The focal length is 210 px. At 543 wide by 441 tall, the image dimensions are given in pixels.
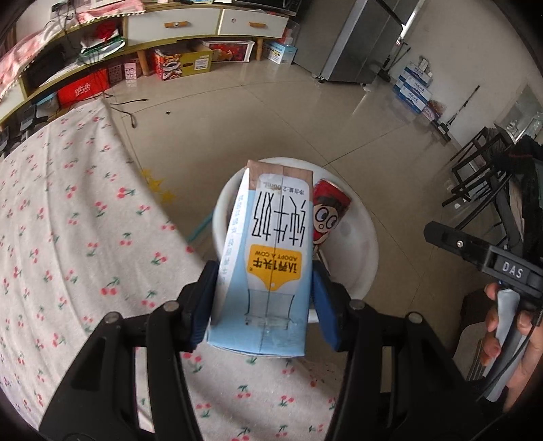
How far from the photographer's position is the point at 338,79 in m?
1.218

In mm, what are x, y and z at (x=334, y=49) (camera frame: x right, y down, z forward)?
(458, -1056, 973)

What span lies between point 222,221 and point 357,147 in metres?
0.913

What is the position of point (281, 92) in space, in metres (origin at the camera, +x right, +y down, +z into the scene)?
(0.098, -0.632, 0.958)

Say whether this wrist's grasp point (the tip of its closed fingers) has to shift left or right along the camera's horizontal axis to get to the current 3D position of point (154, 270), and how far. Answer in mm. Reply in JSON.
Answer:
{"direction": "left", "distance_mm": 83}

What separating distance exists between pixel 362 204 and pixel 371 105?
59.03 inches

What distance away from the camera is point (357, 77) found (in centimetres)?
132.3

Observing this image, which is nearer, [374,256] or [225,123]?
[374,256]

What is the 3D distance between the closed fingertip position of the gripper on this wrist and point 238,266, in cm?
3.5

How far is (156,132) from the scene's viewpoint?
2.024 ft

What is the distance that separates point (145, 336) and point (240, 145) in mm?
675

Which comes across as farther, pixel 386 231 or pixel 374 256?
pixel 386 231

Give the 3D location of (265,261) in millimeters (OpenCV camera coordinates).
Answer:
(1, 24, 100)

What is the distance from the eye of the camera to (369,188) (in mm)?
755

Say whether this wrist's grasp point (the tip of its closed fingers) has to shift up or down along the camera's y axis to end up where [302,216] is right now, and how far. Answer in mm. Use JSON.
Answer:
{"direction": "up", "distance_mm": 33}

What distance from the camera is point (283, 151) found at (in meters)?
0.716

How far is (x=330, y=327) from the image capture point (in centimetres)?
7.0

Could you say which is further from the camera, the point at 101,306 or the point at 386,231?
the point at 386,231

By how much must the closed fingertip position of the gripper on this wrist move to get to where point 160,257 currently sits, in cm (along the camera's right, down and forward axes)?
(-8.0, 0.0, 1.7)

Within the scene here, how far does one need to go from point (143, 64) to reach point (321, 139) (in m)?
0.957

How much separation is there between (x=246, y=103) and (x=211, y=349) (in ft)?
2.977

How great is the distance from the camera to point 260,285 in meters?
0.095

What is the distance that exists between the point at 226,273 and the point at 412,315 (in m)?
0.087

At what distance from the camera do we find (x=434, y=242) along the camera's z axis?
0.414 feet

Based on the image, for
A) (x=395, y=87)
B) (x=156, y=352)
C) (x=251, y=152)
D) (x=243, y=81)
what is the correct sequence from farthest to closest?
(x=395, y=87) → (x=243, y=81) → (x=251, y=152) → (x=156, y=352)

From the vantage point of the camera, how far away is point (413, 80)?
5.533 ft

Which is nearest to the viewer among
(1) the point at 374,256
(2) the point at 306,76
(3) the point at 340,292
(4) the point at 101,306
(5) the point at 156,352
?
(5) the point at 156,352
